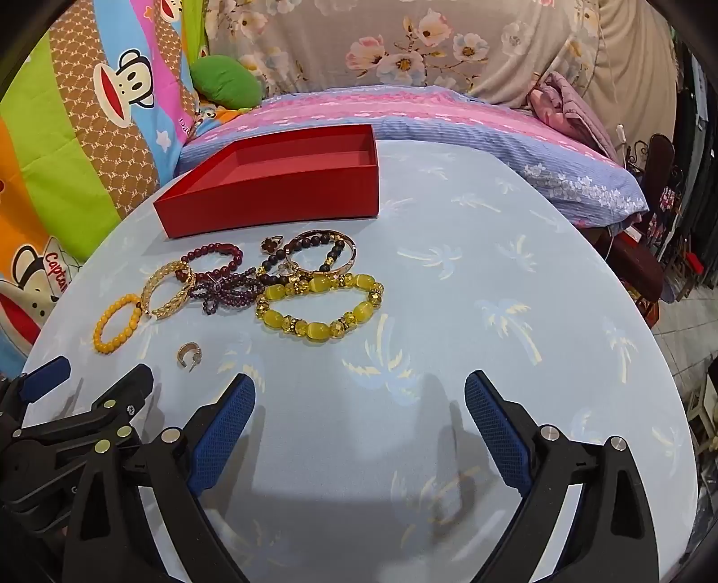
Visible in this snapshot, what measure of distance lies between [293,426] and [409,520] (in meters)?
0.07

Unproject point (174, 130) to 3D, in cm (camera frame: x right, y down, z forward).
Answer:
(-44.8, -41.3, 46.0)

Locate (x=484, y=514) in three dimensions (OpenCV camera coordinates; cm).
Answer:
(5.6, 9.6, 8.9)

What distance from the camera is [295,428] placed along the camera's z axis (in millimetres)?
125

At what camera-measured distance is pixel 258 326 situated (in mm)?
171

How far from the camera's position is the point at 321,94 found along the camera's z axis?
934 millimetres

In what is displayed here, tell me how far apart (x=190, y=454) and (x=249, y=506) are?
61 mm

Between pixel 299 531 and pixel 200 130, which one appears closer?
pixel 299 531

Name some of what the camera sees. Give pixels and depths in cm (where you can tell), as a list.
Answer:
- empty red box (269, 197): 23.1 cm
- gold earring (188, 354): 15.6 cm
- dark red bead bracelet (234, 253)
- orange bead bracelet (101, 332)
- gold cuff (152, 280): 20.1 cm
- purple beaded bow (224, 287): 18.8 cm

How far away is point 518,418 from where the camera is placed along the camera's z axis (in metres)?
0.08

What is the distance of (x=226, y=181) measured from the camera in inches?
14.35

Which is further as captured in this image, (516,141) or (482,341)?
(516,141)

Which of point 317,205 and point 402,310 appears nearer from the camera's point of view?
point 402,310

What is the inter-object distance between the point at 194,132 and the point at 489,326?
2.725 feet

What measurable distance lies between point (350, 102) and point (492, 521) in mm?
1008

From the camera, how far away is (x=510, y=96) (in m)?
0.86

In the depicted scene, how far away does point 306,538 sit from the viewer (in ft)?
0.28

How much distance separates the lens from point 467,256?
0.21m
